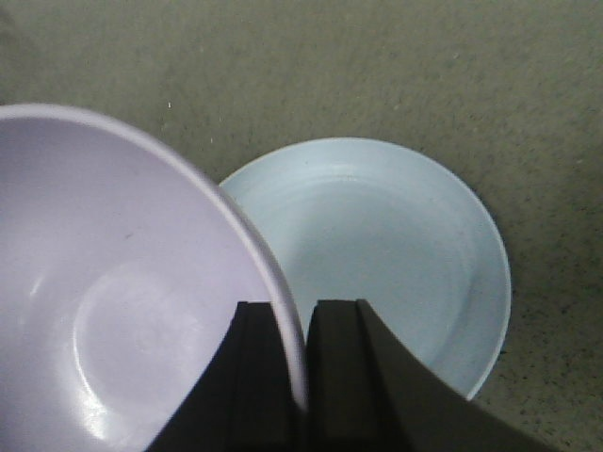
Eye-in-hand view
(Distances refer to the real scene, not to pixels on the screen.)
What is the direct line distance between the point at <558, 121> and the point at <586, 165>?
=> 47 mm
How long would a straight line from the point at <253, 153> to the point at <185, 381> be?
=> 289 mm
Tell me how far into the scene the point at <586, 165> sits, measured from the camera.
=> 342 mm
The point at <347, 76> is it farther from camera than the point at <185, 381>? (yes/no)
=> yes
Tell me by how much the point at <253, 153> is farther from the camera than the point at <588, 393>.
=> 161 mm
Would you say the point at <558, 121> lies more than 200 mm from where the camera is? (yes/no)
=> yes
